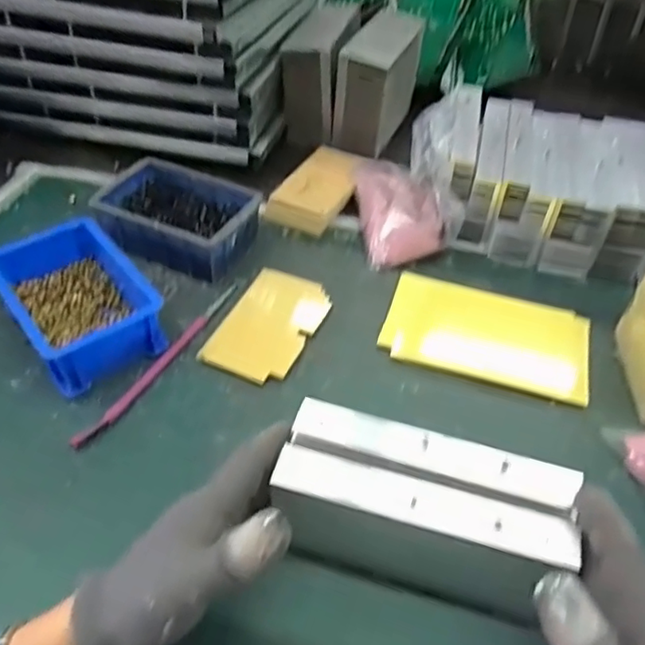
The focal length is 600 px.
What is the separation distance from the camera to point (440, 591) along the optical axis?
37.0cm

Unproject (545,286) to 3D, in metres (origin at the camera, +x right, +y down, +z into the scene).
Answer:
(0.225, -0.037, 0.600)

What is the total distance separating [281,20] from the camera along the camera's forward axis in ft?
2.236

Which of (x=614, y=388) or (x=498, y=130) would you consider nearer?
(x=614, y=388)

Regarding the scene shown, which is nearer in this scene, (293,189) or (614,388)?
(614,388)

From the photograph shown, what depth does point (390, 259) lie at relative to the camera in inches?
23.16

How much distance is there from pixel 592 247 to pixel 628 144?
13.3 cm

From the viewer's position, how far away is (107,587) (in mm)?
287

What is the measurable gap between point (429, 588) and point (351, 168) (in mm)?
445

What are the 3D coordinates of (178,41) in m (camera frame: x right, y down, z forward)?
(-0.154, -0.300, 0.636)

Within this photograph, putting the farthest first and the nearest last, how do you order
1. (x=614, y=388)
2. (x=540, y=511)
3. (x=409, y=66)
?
(x=409, y=66) > (x=614, y=388) > (x=540, y=511)

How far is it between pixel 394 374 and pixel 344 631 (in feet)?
0.673

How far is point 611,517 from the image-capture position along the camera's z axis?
0.310m

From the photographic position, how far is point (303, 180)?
652 mm

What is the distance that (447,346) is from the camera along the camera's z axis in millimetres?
511

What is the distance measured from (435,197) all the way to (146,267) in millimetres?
295

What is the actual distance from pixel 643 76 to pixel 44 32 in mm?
893

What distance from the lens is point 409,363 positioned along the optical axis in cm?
50.8

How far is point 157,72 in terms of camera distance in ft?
2.232

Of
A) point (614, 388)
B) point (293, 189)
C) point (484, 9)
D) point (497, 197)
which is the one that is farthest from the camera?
point (484, 9)

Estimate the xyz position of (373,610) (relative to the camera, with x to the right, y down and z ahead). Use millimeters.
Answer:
(31, 177, 367)

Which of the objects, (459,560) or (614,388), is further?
(614,388)

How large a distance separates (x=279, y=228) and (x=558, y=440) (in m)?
0.341
